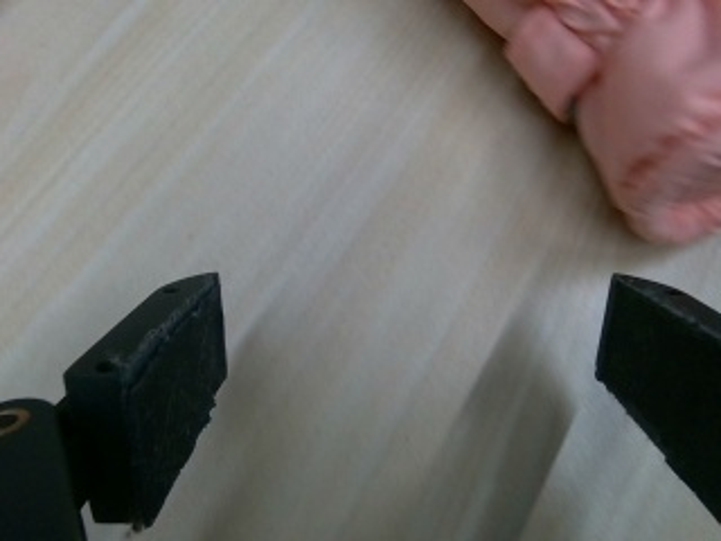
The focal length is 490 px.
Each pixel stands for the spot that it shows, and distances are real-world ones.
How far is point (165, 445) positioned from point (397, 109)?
101 millimetres

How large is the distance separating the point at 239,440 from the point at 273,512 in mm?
16

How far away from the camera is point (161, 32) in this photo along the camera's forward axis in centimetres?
14.0

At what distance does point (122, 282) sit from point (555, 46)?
120 mm

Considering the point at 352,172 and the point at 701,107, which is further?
the point at 352,172

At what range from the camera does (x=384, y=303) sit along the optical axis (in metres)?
0.116

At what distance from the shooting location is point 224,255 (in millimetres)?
118

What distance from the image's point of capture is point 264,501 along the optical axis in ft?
0.331

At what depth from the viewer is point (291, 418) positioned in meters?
0.106

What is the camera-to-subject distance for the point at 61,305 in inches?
4.45

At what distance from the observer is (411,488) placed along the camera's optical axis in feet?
0.337

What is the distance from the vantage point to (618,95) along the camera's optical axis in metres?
0.113

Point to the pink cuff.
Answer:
(706, 116)

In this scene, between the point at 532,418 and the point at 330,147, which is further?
the point at 330,147

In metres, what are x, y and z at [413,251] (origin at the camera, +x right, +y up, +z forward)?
(0.013, 0.005, 0.120)

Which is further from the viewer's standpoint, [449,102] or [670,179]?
[449,102]

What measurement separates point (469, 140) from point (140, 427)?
0.105 meters

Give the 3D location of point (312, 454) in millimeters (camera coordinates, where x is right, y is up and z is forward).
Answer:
(-10, -39, 104)
